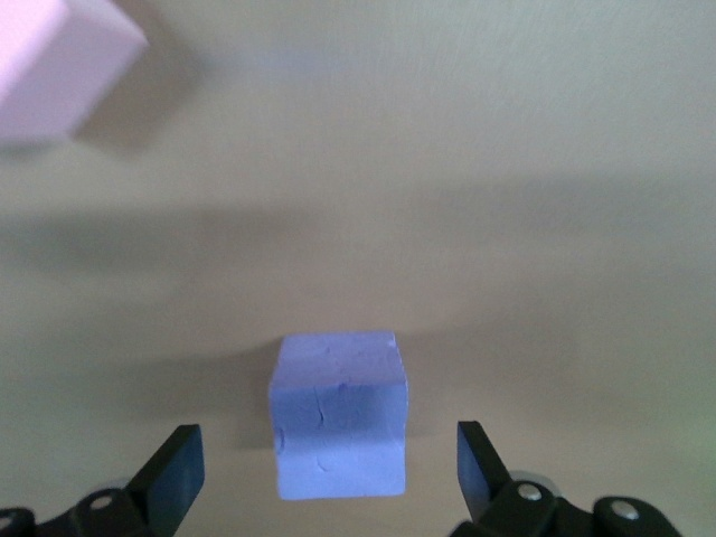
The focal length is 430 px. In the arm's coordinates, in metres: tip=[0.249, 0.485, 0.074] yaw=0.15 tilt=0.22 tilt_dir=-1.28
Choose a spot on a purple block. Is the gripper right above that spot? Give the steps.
Purple block: at (65, 49)
Where the gripper would land: (332, 407)
Error right in the picture ≈ -0.086 m
Error up in the picture ≈ 0.133 m
Picture right, in the arm's axes = (cos(yaw), sin(yaw)) = (cos(0.15), sin(0.15)) = (0.989, 0.149)
Picture up, in the arm's axes = (-sin(yaw), cos(yaw)) = (-0.149, 0.989)
Move = error right * picture right + error up * picture up = -0.086 * (0.989, 0.149) + 0.133 * (-0.149, 0.989) = (-0.105, 0.119) m
Goal = tip + move = (0.249, 0.485) + (-0.105, 0.119) = (0.144, 0.604) m
Distance to move = sqrt((-0.105)^2 + 0.119^2) = 0.159 m
Lined up (within 0.02 m)? 0.159 >= 0.02, so no
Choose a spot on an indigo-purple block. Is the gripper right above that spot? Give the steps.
Indigo-purple block: at (339, 385)
Where the gripper would land: (332, 407)
Error right in the picture ≈ 0.002 m
Error up in the picture ≈ 0.009 m
Picture right, in the arm's axes = (cos(yaw), sin(yaw)) = (cos(0.15), sin(0.15)) = (0.989, 0.149)
Picture up, in the arm's axes = (-sin(yaw), cos(yaw)) = (-0.149, 0.989)
Move = error right * picture right + error up * picture up = 0.002 * (0.989, 0.149) + 0.009 * (-0.149, 0.989) = (0.001, 0.009) m
Goal = tip + move = (0.249, 0.485) + (0.001, 0.009) = (0.250, 0.494) m
Distance to move = sqrt(0.001^2 + 0.009^2) = 0.009 m
Lined up (within 0.02 m)? 0.009 < 0.02, so yes
